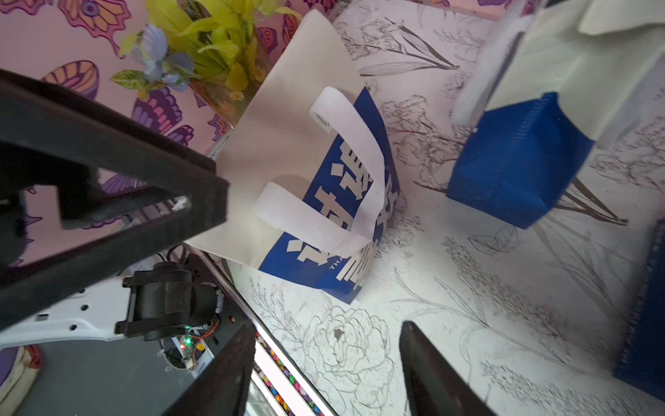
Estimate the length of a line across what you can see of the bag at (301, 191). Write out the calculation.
Real size ≈ 17.1 cm
Edge pixels: (269, 273), (352, 61)
Apparent size = sqrt((352 - 269)^2 + (273 - 61)^2) = 228 px
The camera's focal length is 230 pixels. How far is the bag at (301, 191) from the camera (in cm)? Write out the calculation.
Depth = focal length * real size / apparent size = 230 * 17.1 / 228 = 17.3 cm
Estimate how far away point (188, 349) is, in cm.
38.2
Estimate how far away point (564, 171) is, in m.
0.224
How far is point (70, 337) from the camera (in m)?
0.233
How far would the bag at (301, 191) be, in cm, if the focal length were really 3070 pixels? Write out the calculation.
Depth = focal length * real size / apparent size = 3070 * 17.1 / 228 = 230.3 cm
